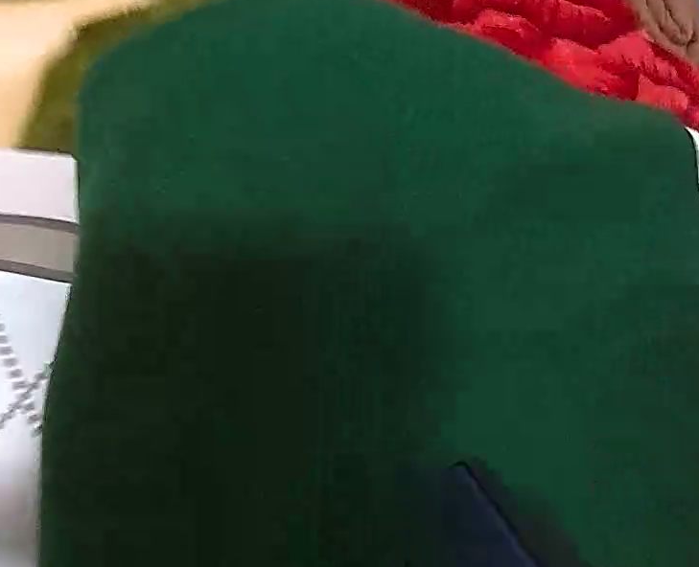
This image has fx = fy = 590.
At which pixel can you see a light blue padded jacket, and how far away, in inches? This photo doesn't show any light blue padded jacket.
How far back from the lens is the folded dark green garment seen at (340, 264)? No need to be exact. 6 in
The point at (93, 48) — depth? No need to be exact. 9 in
